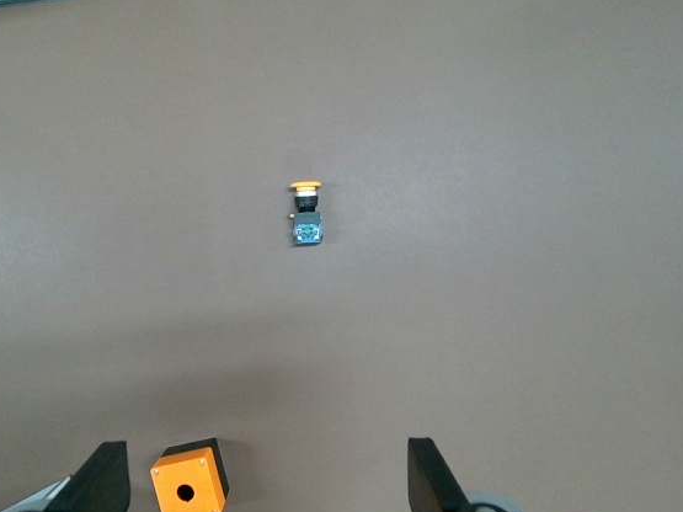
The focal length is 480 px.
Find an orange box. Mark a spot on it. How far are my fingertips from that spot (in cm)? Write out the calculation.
Where the fingertips would meet: pixel (268, 448), depth: about 16.4 cm
Orange box: pixel (188, 483), depth: about 57.5 cm
Forward = object depth - fingertip depth = 57.5 - 16.4 = 41.1 cm
Right of the fingertips: about -12.3 cm
Down from the fingertips: about 19.3 cm
Straight-line distance = sqrt(forward^2 + right^2 + down^2) = sqrt(41.1^2 + (-12.3)^2 + 19.3^2) = 47.0 cm
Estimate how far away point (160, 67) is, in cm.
61.8
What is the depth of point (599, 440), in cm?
61.9
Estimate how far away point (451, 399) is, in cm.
62.5
